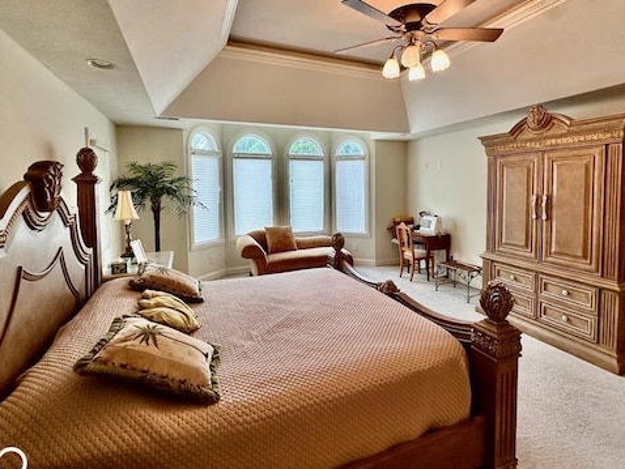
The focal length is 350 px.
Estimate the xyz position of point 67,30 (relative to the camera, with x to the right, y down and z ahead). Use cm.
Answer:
(-124, -105, 180)

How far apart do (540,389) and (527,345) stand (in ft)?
2.42

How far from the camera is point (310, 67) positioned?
14.1ft

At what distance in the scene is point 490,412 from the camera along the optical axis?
66.1 inches

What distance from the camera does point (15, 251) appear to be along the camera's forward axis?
155 cm

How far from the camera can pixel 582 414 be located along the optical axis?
7.46ft

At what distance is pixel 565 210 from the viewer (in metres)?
3.00

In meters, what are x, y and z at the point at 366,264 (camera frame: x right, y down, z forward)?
(1.07, 0.54, 6.68)

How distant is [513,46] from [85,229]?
4066 mm

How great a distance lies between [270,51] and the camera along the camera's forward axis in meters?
3.94

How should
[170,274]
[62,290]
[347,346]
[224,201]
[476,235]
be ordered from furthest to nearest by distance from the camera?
[224,201], [476,235], [170,274], [62,290], [347,346]

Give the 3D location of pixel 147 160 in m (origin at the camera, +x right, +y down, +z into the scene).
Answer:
(-2.30, -1.08, 5.06)

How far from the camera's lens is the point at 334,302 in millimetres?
2387

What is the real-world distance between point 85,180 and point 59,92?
69 cm

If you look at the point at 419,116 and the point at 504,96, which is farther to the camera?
the point at 419,116

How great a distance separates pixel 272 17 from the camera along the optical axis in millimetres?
3213

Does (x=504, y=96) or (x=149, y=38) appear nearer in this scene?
(x=149, y=38)

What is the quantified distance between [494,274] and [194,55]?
3845mm

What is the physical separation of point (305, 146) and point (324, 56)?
90.9 inches

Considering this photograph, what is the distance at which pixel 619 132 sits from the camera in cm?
251

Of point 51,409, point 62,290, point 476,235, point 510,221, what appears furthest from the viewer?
point 476,235

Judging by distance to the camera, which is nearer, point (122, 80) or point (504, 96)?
point (122, 80)

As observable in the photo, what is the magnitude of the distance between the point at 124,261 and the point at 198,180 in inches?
92.5
